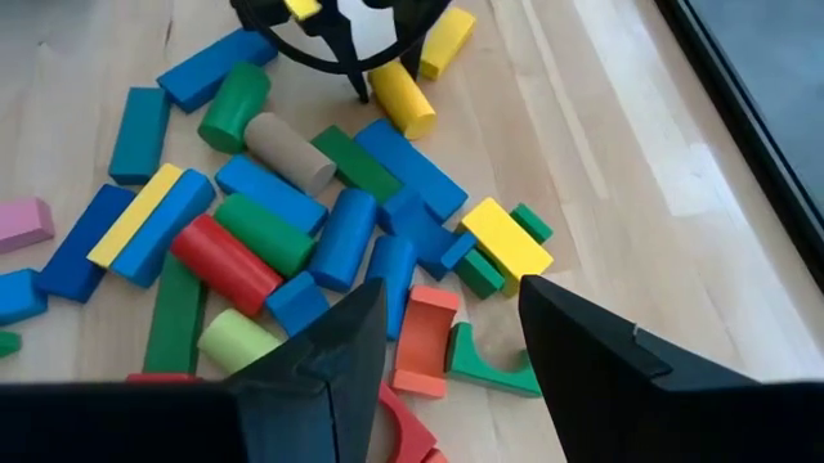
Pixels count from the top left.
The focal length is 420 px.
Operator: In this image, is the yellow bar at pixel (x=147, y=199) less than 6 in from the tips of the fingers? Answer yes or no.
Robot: no
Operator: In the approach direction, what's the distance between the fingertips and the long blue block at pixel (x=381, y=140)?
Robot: I'd say 21.8 cm.
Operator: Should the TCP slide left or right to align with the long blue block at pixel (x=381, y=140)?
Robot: For the long blue block at pixel (x=381, y=140), it's left.
